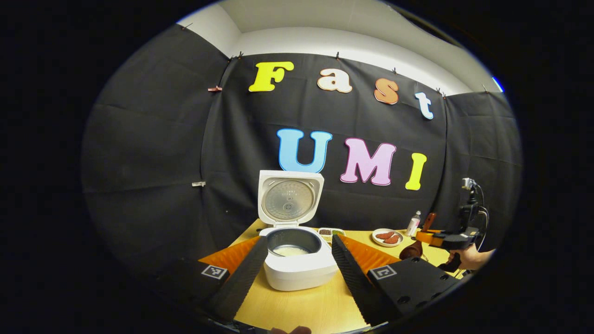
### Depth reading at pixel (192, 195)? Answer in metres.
0.767 meters

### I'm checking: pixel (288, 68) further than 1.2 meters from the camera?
no

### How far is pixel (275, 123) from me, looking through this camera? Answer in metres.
0.884 meters

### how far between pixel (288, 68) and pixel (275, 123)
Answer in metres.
0.521 meters

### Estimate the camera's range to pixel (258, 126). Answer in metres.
0.891 meters

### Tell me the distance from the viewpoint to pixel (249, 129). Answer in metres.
0.896 meters

